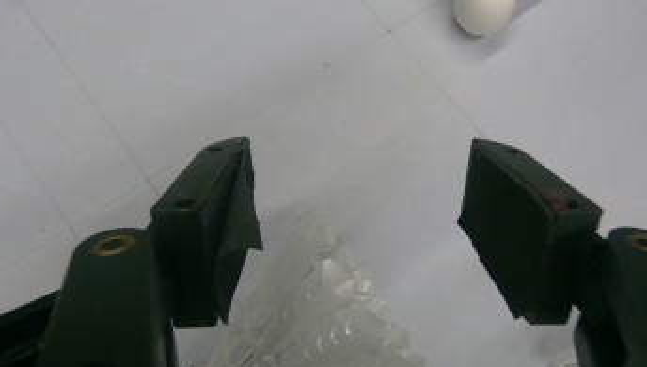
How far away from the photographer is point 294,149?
164 mm

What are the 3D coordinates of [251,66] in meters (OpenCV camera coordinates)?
(-0.030, -0.049, 0.174)

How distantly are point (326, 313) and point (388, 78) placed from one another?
0.387 feet

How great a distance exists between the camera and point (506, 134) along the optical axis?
6.92 inches

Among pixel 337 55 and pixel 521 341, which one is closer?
pixel 521 341

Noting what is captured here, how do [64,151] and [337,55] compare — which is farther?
[337,55]

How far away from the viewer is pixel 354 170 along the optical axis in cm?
16.4

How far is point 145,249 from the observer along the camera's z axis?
0.243ft

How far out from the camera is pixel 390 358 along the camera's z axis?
89mm

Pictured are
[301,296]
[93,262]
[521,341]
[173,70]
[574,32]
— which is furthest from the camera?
[574,32]

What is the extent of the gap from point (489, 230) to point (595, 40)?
161 mm

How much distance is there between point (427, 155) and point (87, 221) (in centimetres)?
13.2

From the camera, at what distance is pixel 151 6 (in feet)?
0.586

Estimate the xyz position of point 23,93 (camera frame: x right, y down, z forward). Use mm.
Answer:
(-115, -34, 161)

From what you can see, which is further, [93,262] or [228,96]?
[228,96]

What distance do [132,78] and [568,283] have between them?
0.166m

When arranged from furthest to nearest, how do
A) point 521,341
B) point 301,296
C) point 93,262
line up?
point 521,341 → point 301,296 → point 93,262

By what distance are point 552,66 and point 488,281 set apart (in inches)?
4.31

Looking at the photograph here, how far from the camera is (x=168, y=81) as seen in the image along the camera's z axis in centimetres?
16.8

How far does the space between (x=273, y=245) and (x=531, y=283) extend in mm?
92

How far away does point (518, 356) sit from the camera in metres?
0.147

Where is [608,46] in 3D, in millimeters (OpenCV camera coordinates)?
(142, -68, 198)

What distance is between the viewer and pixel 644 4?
21.0 centimetres
